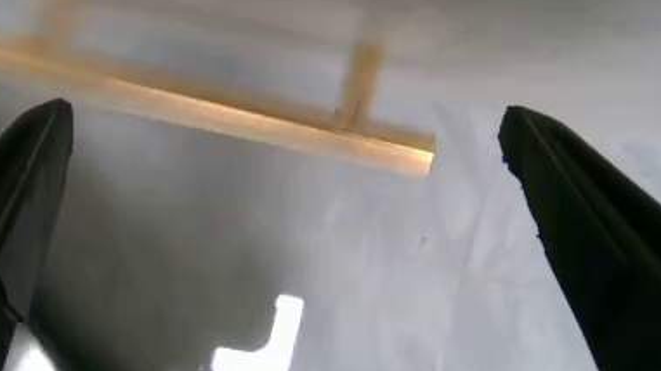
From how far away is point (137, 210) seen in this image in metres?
0.564

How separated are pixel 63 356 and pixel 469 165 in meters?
0.468

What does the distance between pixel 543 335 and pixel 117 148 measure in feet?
1.587

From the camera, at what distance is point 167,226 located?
571mm

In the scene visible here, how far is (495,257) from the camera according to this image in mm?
622

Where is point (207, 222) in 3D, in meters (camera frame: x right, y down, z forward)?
(-0.127, 0.038, 0.575)

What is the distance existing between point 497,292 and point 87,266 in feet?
1.395

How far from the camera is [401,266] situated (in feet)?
2.000

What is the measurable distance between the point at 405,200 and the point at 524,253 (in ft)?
0.451

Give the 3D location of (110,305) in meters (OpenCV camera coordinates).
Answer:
(-0.230, 0.126, 0.578)

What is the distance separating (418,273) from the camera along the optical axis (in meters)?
0.613

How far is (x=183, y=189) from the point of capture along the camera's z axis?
1.858 ft

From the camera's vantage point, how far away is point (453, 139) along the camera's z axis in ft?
1.956

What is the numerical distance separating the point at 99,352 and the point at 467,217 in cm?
40.9

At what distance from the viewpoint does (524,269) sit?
24.73 inches

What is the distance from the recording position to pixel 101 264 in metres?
0.568

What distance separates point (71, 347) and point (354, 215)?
0.328 meters

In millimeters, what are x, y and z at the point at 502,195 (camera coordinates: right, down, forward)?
(172, 8, 612)
